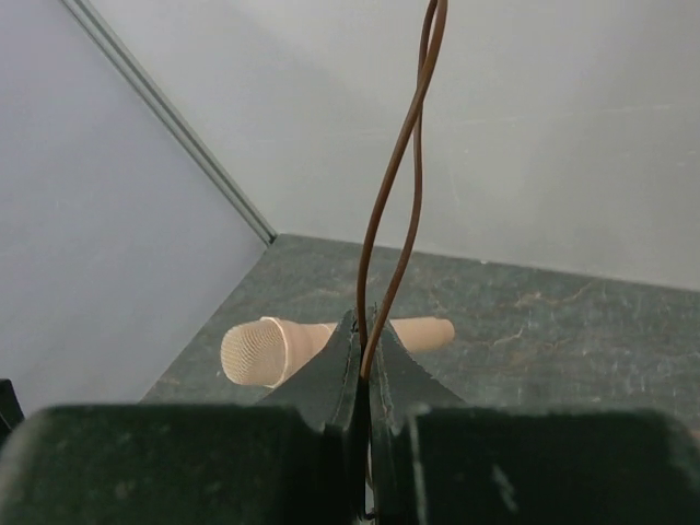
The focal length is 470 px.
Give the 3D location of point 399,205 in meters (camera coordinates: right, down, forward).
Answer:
(0.078, -0.089, 0.730)

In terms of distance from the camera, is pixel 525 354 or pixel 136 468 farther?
pixel 525 354

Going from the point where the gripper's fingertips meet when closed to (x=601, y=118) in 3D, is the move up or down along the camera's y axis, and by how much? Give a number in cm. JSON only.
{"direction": "up", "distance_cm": 15.3}

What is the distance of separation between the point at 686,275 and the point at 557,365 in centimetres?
17.3

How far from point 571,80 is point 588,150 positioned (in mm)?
79

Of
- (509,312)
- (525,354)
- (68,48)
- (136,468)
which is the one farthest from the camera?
(68,48)

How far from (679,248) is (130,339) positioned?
921 millimetres

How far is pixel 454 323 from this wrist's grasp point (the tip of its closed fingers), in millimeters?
522

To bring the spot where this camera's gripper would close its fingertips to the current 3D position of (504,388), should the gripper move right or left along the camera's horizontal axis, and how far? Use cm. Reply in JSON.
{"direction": "right", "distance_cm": 17.6}

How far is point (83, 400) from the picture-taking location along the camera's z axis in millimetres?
899

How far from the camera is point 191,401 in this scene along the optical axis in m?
0.814

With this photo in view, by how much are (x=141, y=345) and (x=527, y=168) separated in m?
0.802

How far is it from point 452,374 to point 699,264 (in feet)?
0.985

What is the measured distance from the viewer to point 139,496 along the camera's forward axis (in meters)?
0.031

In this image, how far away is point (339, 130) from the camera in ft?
2.214

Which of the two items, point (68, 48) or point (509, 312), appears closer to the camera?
point (509, 312)

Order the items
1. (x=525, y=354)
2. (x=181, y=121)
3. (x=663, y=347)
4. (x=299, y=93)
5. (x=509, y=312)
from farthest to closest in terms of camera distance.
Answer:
1. (x=181, y=121)
2. (x=299, y=93)
3. (x=509, y=312)
4. (x=525, y=354)
5. (x=663, y=347)

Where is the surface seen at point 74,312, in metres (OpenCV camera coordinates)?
(-0.496, 0.090, 0.870)

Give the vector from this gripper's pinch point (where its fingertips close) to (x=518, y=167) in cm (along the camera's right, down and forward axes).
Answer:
(19.0, -12.7, 38.6)

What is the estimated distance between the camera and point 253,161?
0.902 meters

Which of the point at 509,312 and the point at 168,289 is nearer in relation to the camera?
the point at 509,312

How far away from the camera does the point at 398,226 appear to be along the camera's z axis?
77.5 cm

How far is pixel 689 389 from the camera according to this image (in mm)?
444

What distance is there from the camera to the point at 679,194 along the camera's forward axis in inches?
17.33

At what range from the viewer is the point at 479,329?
619 millimetres

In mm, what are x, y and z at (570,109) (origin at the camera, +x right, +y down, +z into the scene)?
(212, -147, 444)

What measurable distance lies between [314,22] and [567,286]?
448 mm
